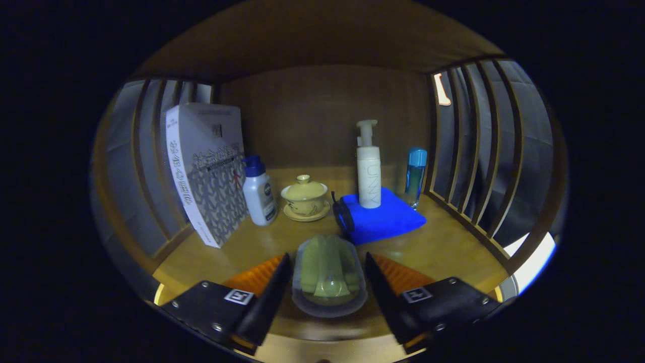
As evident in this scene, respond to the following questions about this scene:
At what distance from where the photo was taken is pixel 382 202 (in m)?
0.304

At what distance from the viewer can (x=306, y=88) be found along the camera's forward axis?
28.7 cm

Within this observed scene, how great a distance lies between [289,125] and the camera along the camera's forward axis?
323 mm

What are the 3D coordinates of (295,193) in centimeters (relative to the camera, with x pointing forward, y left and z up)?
(26.6, 5.2, -1.0)

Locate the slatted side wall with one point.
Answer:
[468, 151]

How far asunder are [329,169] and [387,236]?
205 millimetres

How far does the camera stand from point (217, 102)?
290mm

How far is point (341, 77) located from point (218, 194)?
1.153ft

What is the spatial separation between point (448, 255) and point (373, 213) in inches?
5.93

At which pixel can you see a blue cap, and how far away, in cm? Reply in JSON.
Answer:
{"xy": [254, 167], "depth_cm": 24.0}

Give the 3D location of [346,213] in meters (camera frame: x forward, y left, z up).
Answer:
(0.276, -0.033, -0.049)

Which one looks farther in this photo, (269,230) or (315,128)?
(315,128)

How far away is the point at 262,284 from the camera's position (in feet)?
0.287

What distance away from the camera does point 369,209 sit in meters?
0.282

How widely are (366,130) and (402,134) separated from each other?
120mm

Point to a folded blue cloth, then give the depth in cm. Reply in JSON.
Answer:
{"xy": [385, 217], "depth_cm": 25.2}

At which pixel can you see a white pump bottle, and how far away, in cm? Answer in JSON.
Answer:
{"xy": [369, 169], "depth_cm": 27.1}

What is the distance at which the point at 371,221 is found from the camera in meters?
0.243

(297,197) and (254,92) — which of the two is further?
(254,92)

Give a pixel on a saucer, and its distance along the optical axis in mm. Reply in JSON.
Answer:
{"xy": [312, 218], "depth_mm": 274}

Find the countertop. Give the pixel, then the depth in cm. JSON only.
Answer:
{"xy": [443, 247], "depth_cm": 18.5}

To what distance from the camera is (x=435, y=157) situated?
0.315m

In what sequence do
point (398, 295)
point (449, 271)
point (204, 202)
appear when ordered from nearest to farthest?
point (398, 295) → point (449, 271) → point (204, 202)
